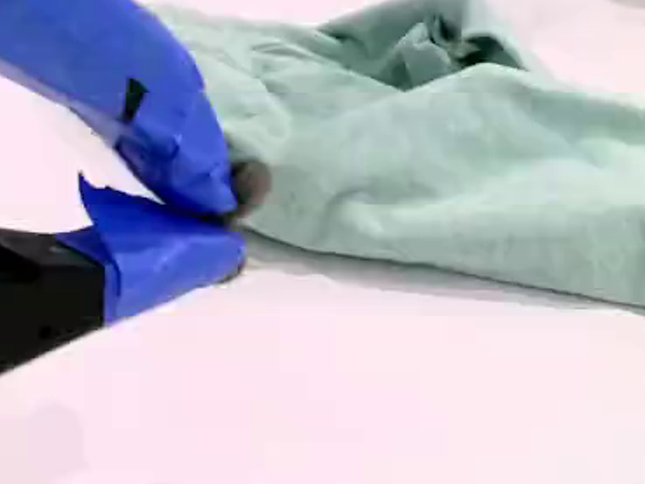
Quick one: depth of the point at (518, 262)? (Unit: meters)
0.201 meters.
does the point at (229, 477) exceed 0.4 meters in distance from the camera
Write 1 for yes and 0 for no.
0
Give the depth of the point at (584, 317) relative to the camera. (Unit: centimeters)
19.3 centimeters.
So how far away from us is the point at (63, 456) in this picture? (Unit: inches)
6.3 inches.
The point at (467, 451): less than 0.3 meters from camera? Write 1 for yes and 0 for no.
1
